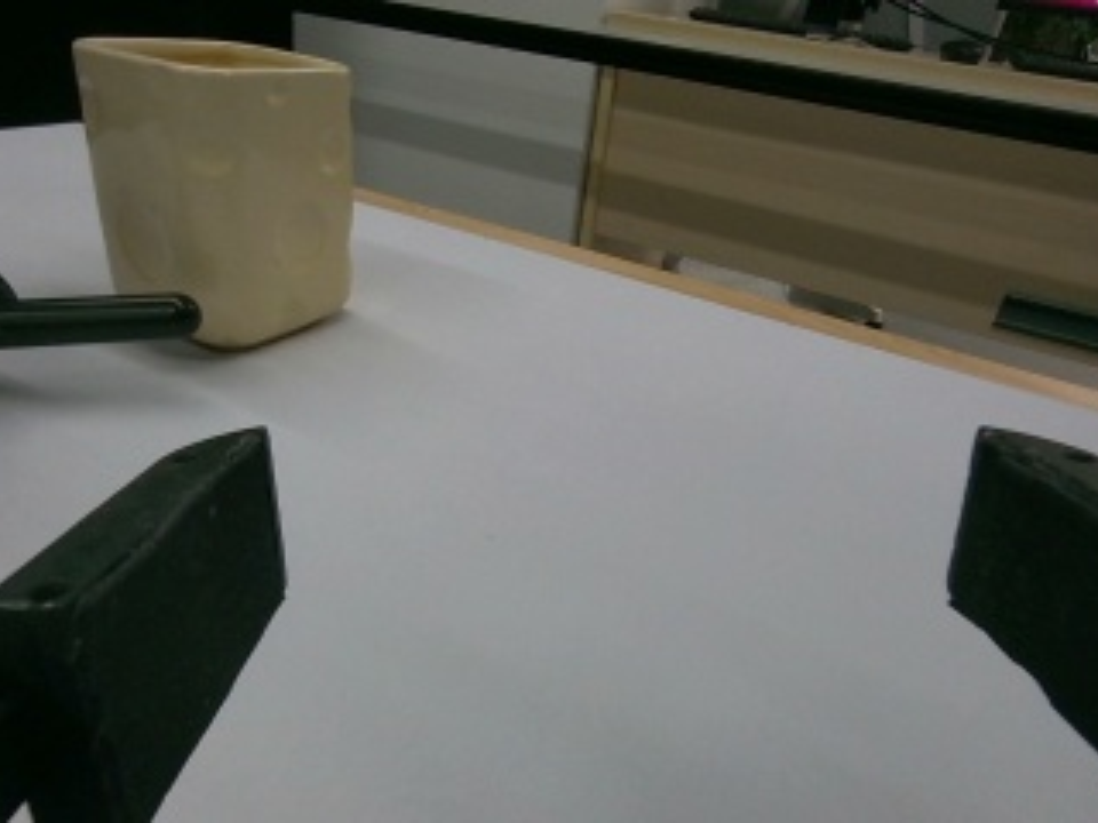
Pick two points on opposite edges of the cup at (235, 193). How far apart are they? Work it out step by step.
Real span ≈ 9.8 cm
Edge pixels: (97, 193), (351, 193)
Apparent span = 351 - 97 = 254 px
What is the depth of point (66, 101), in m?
1.060
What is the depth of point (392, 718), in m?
0.169
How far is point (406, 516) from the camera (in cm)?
23.2
